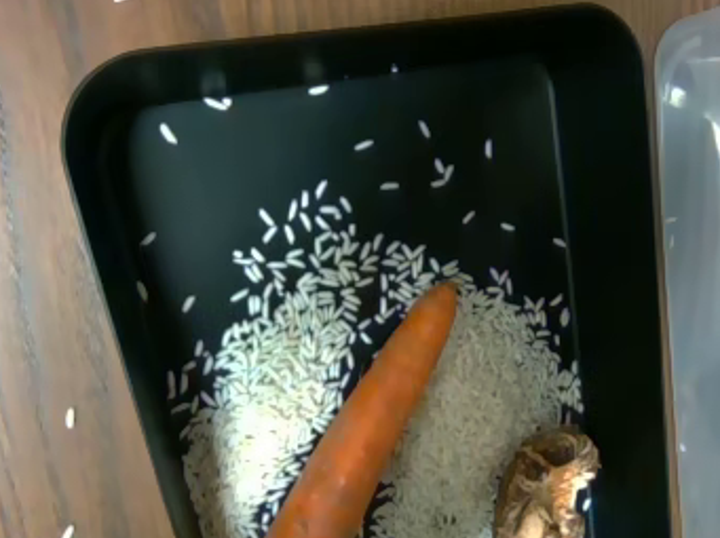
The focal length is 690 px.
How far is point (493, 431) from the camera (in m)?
0.28
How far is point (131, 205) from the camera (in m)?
0.21
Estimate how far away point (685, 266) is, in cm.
30.9
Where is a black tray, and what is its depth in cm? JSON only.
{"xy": [121, 216], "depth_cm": 21.3}
